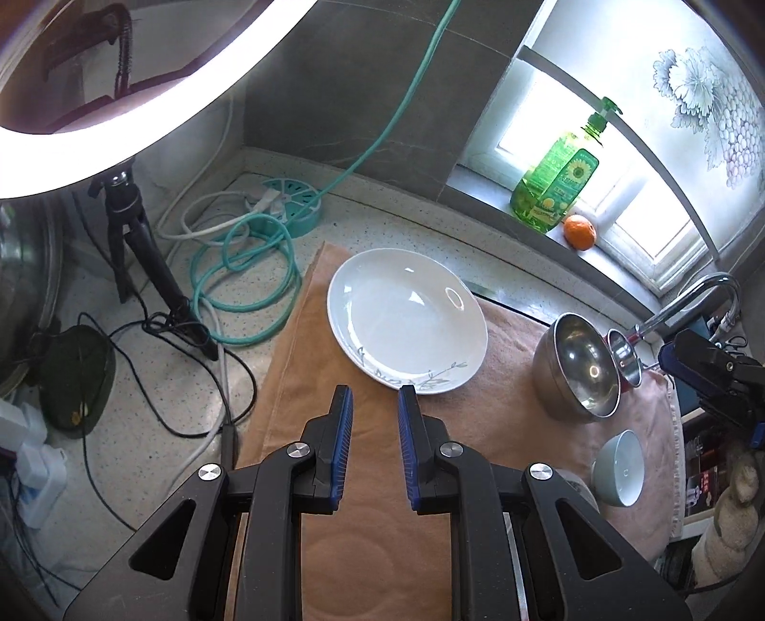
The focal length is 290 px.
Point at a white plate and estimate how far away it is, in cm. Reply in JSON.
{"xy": [407, 325], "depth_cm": 32.5}
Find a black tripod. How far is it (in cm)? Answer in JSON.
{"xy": [139, 249], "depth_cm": 17.1}
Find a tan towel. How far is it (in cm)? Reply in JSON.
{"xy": [478, 430], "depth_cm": 27.8}
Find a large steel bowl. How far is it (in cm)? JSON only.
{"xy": [579, 368], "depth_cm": 32.4}
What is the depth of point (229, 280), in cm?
32.8
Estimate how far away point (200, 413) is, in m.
0.242
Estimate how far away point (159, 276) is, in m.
0.194
